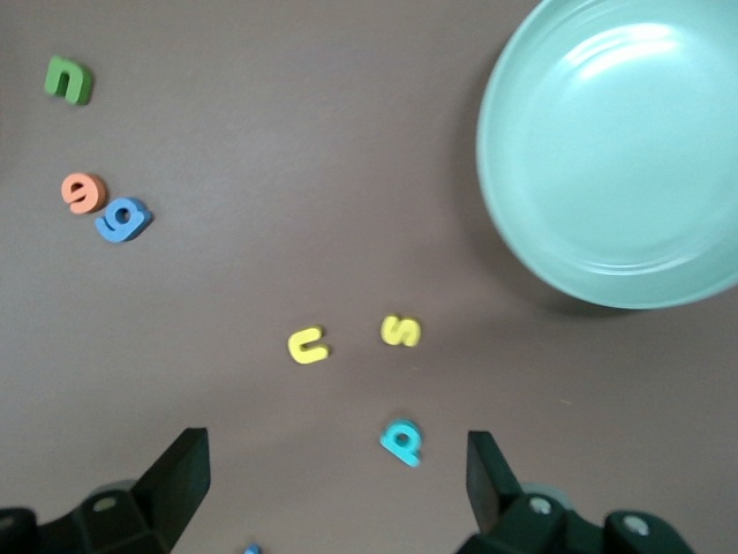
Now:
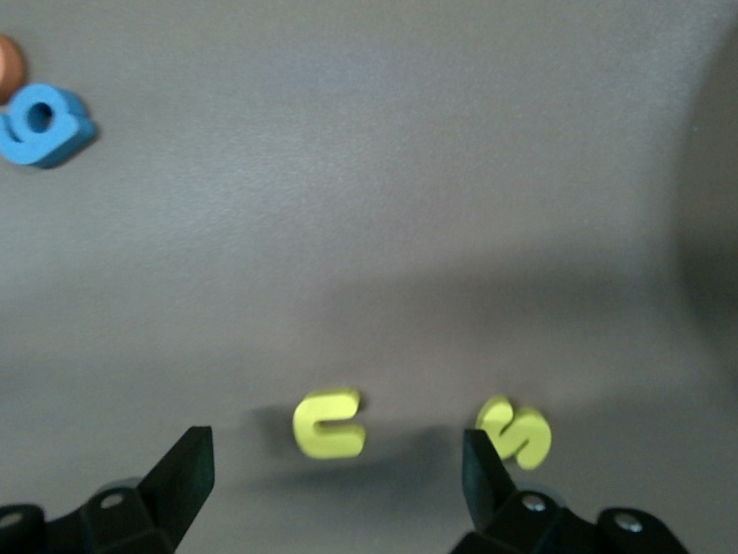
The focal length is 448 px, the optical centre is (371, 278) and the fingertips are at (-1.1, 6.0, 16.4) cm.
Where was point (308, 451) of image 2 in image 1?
[299, 360]
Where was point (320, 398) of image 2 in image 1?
[300, 332]
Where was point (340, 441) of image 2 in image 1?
[314, 352]
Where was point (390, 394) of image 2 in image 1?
[336, 323]
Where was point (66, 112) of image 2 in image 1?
[136, 210]
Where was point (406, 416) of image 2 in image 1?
[346, 333]
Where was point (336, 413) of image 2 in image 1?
[309, 339]
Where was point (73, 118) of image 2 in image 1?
[140, 212]
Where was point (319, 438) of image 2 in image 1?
[303, 352]
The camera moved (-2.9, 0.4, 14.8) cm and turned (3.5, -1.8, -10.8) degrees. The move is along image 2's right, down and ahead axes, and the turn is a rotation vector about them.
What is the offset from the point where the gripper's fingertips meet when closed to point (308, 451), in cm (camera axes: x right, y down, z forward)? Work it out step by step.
Same point in image 1: (299, 360)
Lens distortion: small
Corrected for the turn = (299, 360) rotated by (-3.5, 1.8, 10.8) degrees = (296, 374)
Shift in y = 374 - 451 = -77 px
Pixels from centre = 374 - 278 = 96 px
Depth = (focal length * move down - pixels from centre * move ahead) / shift = (448 * 0.4 - 96 * 14.8) / (-77) = (179.2 - 1420.8) / (-77) = -1241.6 / (-77) = 16.1 cm
Right of the camera = (x - centre x) * depth / focal length = (308 - 371) * 16.1 / 448 = -2.3 cm
Down from the camera = (y - centre y) * depth / focal length = (451 - 278) * 16.1 / 448 = 6.2 cm
From the fingertips = (right, down, depth) - fingertips = (-2.3, 6.2, 16.1) - (-1.1, 6.0, 16.4) = (-1.2, 0.2, -0.3) cm
Is that point where the fingertips would close? yes
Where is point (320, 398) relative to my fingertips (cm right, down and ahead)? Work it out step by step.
Same point in image 1: (300, 332)
Lens distortion: small
Corrected for the turn = (300, 332) rotated by (-3.5, 1.8, 10.8) degrees = (302, 346)
Shift in y = 346 - 398 = -52 px
Pixels from centre = 346 - 278 = 68 px
Depth = (focal length * move down - pixels from centre * move ahead) / shift = (448 * 0.4 - 68 * 14.8) / (-52) = (179.2 - 1006.4) / (-52) = -827.2 / (-52) = 15.9 cm
Right of the camera = (x - centre x) * depth / focal length = (320 - 371) * 15.9 / 448 = -1.8 cm
Down from the camera = (y - centre y) * depth / focal length = (398 - 278) * 15.9 / 448 = 4.3 cm
From the fingertips = (right, down, depth) - fingertips = (-1.8, 4.3, 15.9) - (-1.1, 6.0, 16.4) = (-0.7, -1.7, -0.5) cm
Is that point where the fingertips would close? maybe
